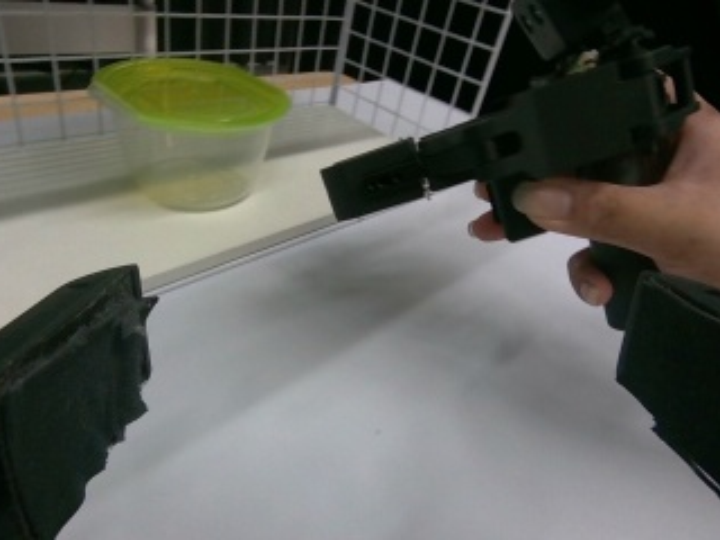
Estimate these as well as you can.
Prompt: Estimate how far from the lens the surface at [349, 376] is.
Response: About 9.2 inches from the camera.

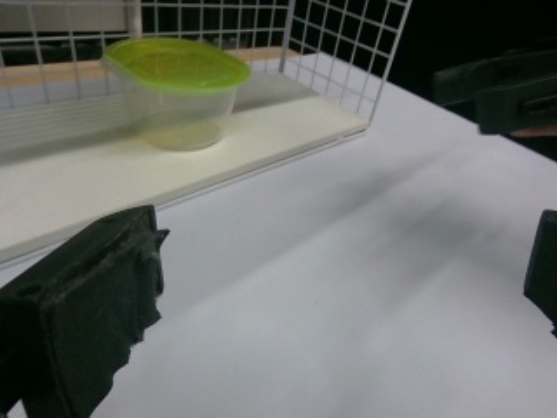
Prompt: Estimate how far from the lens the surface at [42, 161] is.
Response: About 10.9 inches from the camera.

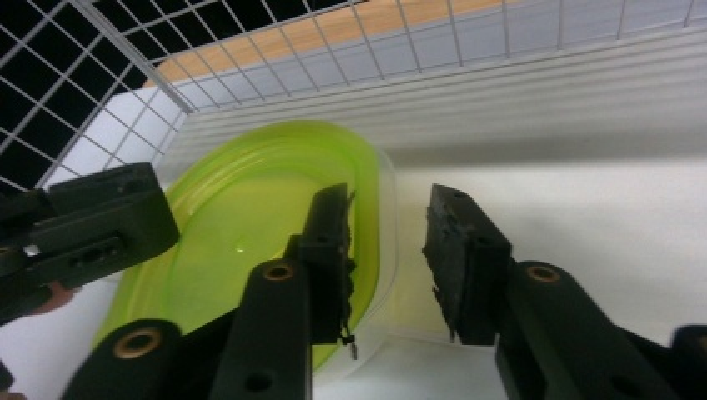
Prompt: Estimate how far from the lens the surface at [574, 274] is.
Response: About 5.2 inches from the camera.

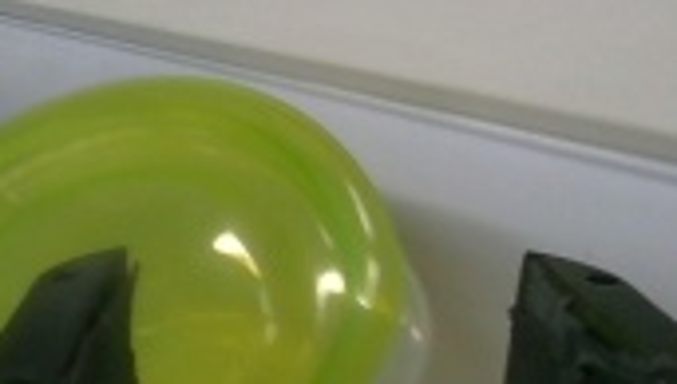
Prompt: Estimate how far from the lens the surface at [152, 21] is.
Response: About 10.0 inches from the camera.

